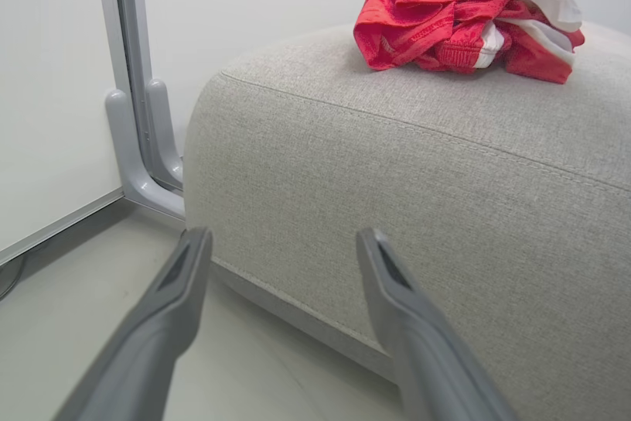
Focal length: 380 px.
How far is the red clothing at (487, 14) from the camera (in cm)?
29.1
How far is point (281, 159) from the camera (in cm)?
34.5
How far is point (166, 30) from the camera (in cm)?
61.8
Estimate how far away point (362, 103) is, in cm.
31.8
